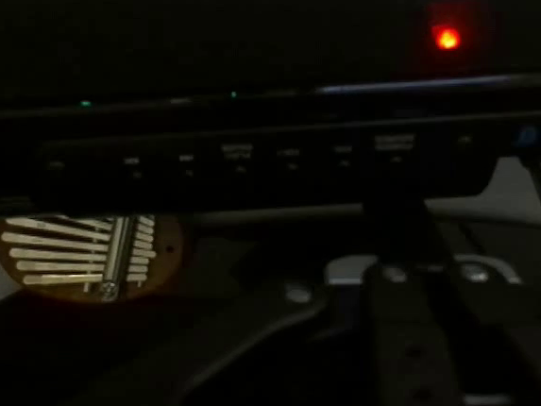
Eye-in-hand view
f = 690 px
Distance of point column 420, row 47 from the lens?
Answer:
about 171mm
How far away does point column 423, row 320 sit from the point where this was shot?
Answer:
about 110mm
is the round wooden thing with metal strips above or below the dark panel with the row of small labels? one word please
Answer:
below
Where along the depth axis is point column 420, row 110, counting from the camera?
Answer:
about 165mm
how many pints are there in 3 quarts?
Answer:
6 pints
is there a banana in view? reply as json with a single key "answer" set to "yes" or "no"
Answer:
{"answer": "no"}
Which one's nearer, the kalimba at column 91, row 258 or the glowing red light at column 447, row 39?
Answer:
the glowing red light
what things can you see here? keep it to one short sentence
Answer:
a kalimba, a dark panel with small labels, a glowing red light and some dark gripper parts.
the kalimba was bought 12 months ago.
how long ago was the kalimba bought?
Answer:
12 months ago
